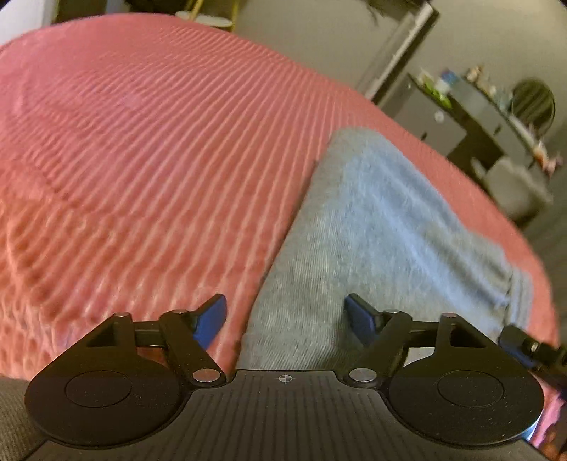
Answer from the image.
The point at (259, 285) — depth?
189 mm.

The point at (195, 274) is how far from the camera?
173 mm.

Which of the point at (252, 26) and the bedspread at (141, 159) is at the greater distance from the camera?
The point at (252, 26).

How far is the bedspread at (141, 159) away from the point at (374, 78)?
1659 mm.

How far do you reckon the point at (259, 285) is from the point at (252, 26)?
1939 mm.

